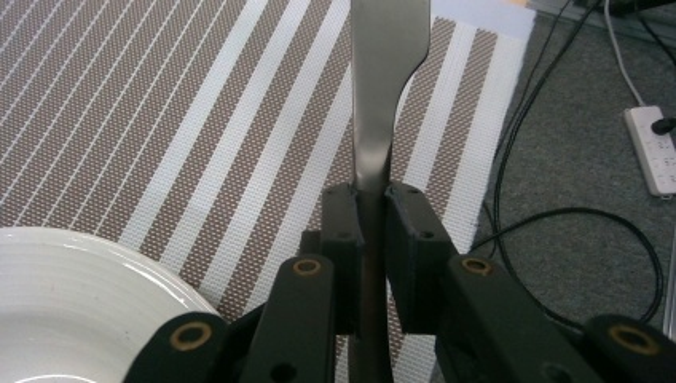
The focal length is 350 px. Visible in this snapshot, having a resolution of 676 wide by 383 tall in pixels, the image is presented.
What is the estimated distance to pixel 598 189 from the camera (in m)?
0.297

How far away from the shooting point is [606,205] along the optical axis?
0.293 m

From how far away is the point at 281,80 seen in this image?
17.7 cm

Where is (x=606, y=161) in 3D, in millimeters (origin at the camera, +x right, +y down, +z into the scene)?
(237, -26, 302)

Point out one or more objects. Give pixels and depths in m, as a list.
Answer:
- utensil [385, 72]: 0.094 m
- brown-and-white striped placemat [160, 120]: 0.174 m

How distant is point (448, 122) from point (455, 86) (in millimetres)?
20

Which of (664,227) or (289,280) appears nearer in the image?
(289,280)

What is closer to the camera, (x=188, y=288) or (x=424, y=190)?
(x=188, y=288)

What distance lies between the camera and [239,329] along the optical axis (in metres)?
0.062

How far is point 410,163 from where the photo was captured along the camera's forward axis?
0.536ft

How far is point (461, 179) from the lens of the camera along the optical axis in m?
0.161

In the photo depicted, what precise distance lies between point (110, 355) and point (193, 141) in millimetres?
96

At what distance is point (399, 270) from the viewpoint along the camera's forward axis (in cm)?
8.1

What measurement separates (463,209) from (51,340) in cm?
17.6

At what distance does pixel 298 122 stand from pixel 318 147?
0.66 inches

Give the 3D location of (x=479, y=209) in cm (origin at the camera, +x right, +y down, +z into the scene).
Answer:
(6.5, 0.9, 15.8)

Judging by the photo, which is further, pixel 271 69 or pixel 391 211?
pixel 271 69

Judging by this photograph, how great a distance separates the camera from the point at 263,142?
0.552 ft
